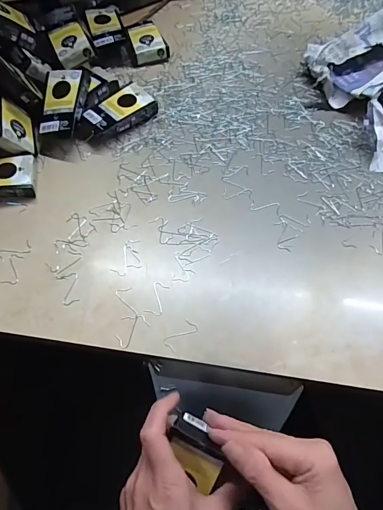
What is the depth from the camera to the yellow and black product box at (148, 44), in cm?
55.4
